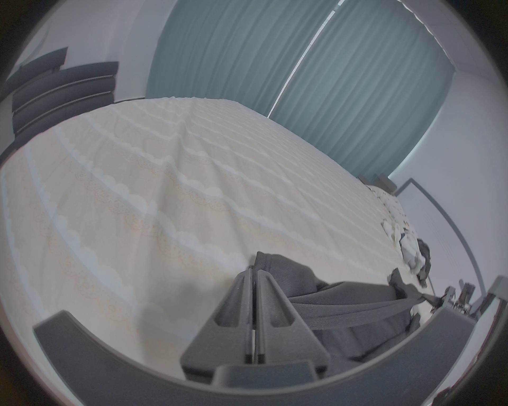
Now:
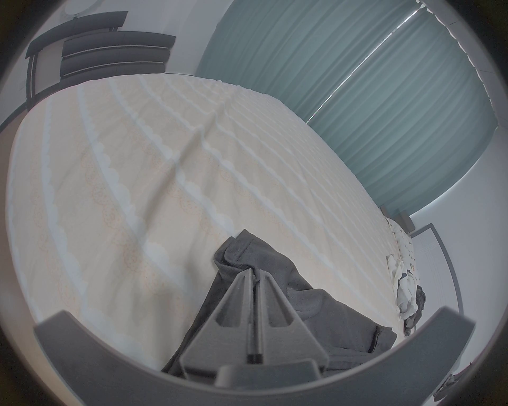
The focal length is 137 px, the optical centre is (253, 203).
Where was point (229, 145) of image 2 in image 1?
[204, 169]
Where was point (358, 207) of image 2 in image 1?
[342, 187]
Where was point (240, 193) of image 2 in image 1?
[236, 223]
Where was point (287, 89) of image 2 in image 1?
[241, 88]
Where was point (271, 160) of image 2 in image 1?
[252, 171]
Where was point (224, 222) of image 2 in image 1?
[232, 264]
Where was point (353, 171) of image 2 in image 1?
[323, 151]
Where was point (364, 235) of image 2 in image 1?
[357, 212]
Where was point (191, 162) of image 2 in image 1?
[171, 206]
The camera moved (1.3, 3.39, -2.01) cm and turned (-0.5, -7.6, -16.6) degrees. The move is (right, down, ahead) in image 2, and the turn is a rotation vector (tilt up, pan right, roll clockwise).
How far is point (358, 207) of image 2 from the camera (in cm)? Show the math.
Same point in image 1: (342, 187)
Lens distortion: too large to triangulate
Depth by eye ≈ 53.1 cm
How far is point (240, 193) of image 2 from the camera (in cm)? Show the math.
Same point in image 1: (236, 223)
Lens distortion: small
With the camera's turn undone = (236, 223) rotated by (0.5, 7.6, 16.6) degrees = (249, 219)
Shift in y = 219 − 193 = 26 px
Pixels from centre = 219 − 203 = 16 px
Depth = (focal length × move down − pixels from centre × move ahead) ÷ shift = (137 × 3.39 − 16 × (-2.01)) ÷ 26 = (464.43 − (-32.16)) ÷ 26 = 496.59 ÷ 26 = 19.1 cm
